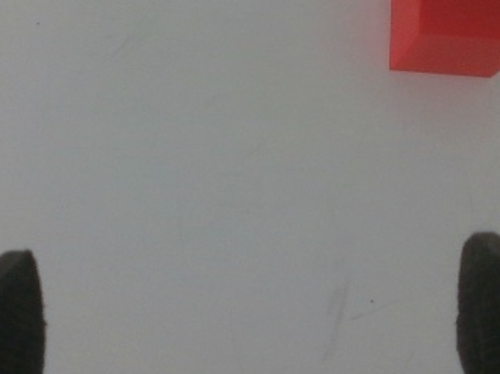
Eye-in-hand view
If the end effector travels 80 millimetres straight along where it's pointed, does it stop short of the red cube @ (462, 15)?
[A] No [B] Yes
B
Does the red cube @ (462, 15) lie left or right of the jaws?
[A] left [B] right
B
